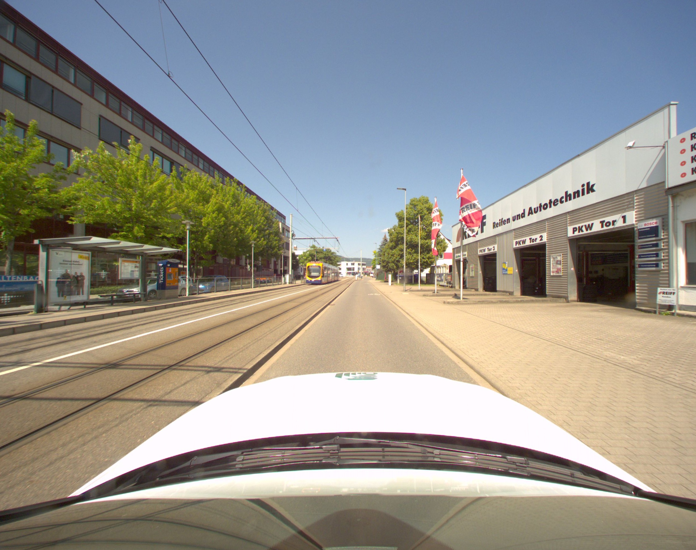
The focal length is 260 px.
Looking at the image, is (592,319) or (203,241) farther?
(203,241)

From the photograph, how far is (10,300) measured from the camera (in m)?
8.65

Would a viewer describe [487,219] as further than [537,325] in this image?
Yes

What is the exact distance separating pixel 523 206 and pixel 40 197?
23.9 m

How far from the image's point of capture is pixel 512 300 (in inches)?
501

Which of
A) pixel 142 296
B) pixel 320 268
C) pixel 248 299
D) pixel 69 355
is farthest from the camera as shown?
pixel 320 268

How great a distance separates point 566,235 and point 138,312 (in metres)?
18.5

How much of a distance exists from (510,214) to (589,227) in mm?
6282

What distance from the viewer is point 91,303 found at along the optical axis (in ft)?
32.9

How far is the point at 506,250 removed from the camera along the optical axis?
17.8 metres

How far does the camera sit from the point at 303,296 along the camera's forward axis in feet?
56.0

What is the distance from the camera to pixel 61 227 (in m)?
20.0

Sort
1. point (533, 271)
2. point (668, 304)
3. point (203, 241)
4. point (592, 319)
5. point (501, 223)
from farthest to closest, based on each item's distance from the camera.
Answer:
point (533, 271), point (203, 241), point (501, 223), point (668, 304), point (592, 319)

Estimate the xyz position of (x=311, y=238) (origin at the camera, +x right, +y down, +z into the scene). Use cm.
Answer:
(-601, -501, 3737)

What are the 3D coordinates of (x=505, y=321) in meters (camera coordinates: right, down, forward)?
(4.59, 1.42, 7.84)

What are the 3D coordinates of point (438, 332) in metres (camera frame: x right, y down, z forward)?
(2.15, 1.46, 6.55)

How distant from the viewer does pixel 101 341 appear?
17.5ft

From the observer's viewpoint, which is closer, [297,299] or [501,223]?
[297,299]

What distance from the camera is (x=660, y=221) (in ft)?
28.3

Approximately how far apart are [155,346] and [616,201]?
15.6 meters

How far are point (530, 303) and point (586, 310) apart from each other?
103 inches

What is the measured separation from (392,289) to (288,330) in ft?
63.2

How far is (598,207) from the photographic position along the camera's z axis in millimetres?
10893
